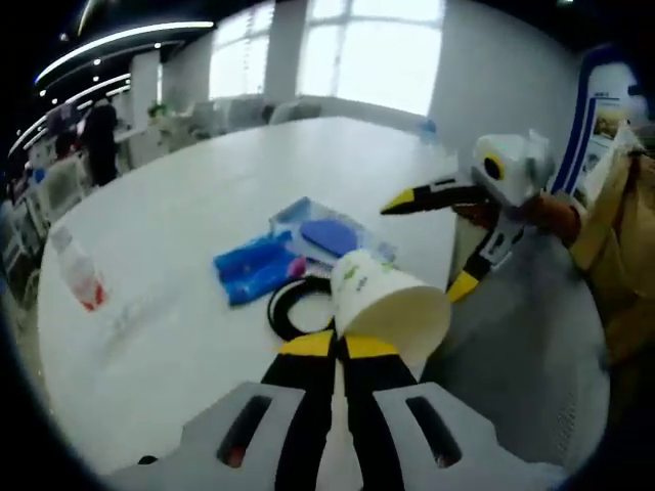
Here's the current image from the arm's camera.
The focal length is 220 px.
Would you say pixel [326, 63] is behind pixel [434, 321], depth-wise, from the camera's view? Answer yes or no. yes
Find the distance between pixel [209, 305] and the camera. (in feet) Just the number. 0.8
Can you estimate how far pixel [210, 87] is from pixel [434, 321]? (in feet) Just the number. 16.4
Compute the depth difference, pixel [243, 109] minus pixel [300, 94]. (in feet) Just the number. -1.2
